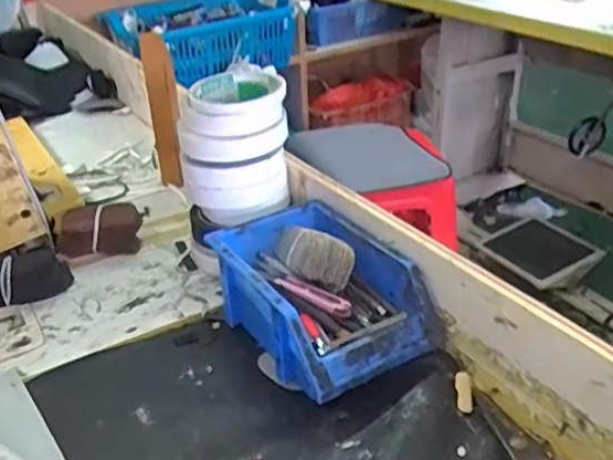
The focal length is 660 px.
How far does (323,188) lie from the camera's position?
0.650 metres

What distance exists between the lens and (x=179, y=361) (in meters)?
0.559

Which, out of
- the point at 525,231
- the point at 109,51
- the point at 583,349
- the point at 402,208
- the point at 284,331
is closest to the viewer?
the point at 583,349

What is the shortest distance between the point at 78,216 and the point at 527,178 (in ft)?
7.526

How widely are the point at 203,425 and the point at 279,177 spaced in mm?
262

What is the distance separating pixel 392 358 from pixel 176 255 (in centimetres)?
29.8

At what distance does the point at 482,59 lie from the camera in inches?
94.23

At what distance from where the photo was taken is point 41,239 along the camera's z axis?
71.5 cm

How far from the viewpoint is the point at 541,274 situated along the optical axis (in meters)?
2.163

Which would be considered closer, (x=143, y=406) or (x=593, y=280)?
(x=143, y=406)

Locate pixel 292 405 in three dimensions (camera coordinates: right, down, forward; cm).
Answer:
(-1.1, 13.5, 51.2)

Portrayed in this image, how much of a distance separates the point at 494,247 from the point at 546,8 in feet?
2.664

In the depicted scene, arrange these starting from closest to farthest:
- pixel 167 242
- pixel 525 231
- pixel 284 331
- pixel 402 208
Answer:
1. pixel 284 331
2. pixel 167 242
3. pixel 402 208
4. pixel 525 231

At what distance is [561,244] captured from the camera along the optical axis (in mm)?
2186

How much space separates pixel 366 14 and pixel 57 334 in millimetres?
2245

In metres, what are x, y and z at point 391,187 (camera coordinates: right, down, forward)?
(0.214, -0.107, 1.684)

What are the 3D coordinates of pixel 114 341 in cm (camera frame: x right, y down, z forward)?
(-17.1, 9.9, 58.0)

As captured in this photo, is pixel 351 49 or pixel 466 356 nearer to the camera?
pixel 466 356

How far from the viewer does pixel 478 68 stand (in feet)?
7.990

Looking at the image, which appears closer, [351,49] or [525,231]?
[525,231]

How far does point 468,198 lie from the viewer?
9.141ft

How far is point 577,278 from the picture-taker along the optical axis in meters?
2.087

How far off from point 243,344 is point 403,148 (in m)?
1.211
